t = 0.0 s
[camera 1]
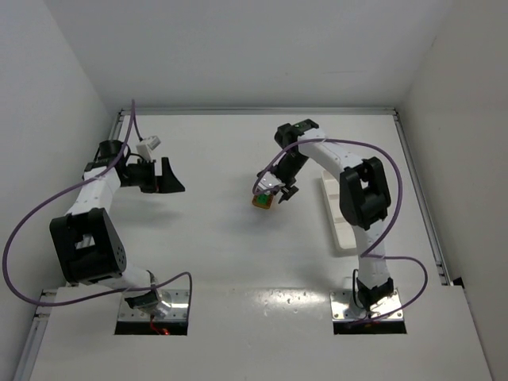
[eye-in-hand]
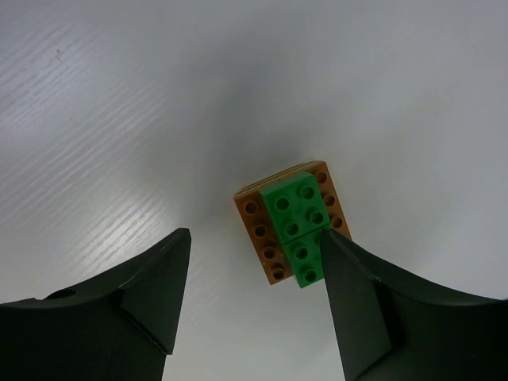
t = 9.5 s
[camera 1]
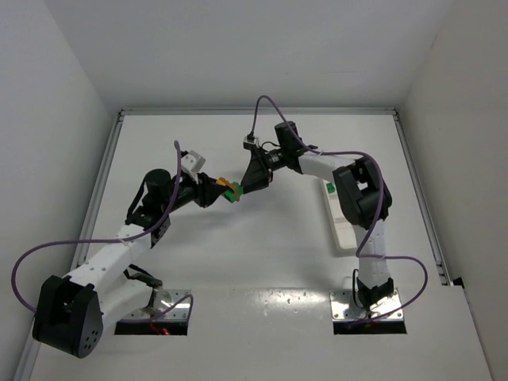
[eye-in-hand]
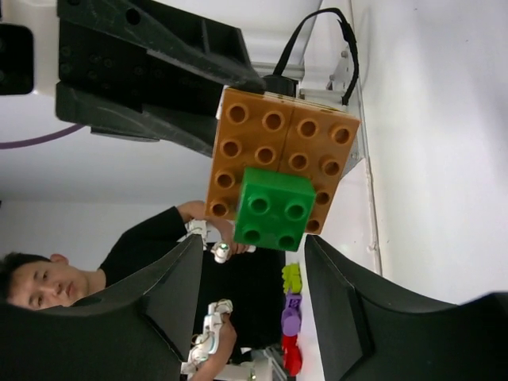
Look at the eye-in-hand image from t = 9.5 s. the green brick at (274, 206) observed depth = 134 mm.
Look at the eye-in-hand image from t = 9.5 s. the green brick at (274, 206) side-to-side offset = Right by 9 mm.
